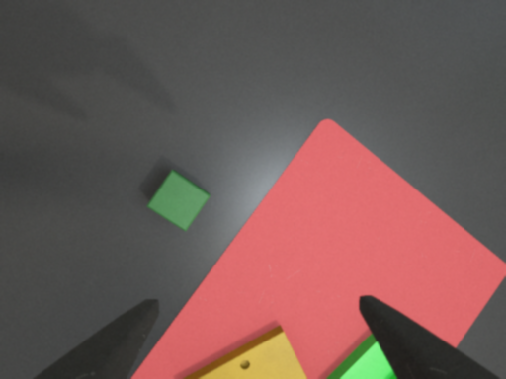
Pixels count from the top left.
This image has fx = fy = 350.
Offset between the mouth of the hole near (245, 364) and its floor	6 mm
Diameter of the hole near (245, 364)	9 mm
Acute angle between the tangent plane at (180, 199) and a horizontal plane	0 deg
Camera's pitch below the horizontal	81 deg
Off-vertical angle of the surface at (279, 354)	90 deg
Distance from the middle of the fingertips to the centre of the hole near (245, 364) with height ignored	131 mm
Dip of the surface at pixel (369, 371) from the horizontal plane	0 deg
